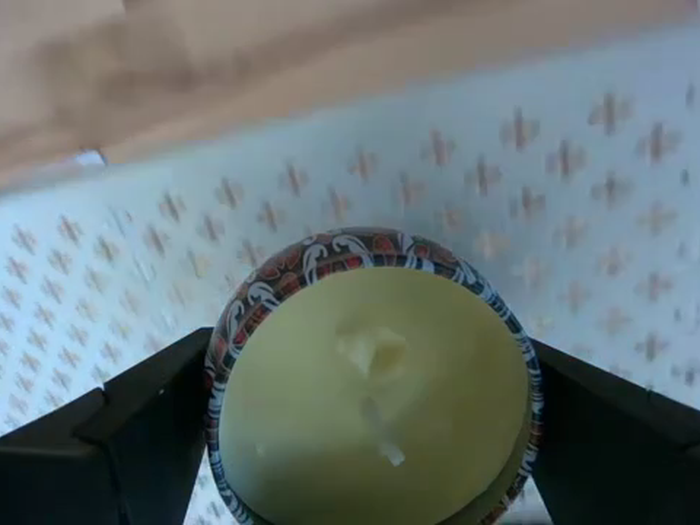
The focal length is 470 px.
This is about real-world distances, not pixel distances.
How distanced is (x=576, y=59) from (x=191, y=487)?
0.126 metres

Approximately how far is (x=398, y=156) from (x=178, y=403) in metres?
0.086

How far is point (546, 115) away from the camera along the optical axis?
12.0 centimetres

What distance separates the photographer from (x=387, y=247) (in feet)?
0.315

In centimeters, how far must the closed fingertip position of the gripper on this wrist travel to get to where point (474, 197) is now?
5.5

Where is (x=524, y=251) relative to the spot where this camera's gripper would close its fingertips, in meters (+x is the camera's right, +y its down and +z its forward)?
(0.047, -0.023, 0.029)

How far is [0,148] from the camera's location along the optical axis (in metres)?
0.281

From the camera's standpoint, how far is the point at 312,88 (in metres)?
0.252

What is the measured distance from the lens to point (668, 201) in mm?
126

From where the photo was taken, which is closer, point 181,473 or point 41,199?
point 181,473

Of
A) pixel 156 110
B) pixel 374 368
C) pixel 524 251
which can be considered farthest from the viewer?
pixel 156 110

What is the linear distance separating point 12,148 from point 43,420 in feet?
0.961

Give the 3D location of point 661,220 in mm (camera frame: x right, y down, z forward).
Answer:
(81, -11, 129)

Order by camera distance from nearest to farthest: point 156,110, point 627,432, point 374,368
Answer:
point 627,432, point 374,368, point 156,110

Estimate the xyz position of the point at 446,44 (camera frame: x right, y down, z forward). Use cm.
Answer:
(4.7, -10.7, 23.5)

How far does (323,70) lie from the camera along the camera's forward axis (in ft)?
0.815

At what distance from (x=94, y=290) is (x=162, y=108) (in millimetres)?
151

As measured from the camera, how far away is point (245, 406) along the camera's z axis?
0.313 ft

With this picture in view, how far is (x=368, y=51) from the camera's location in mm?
242

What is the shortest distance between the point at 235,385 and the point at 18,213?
8.9cm

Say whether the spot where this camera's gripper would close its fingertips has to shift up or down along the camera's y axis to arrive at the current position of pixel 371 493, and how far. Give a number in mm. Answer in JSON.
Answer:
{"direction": "down", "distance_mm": 31}

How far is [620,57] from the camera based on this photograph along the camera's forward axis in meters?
0.113

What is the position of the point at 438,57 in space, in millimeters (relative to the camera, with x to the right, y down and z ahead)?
(43, -102, 238)

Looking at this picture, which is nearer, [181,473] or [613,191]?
[181,473]

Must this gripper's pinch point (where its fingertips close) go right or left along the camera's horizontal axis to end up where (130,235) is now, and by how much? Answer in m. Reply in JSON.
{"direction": "left", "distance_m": 0.064}

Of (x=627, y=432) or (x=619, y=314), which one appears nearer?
(x=627, y=432)
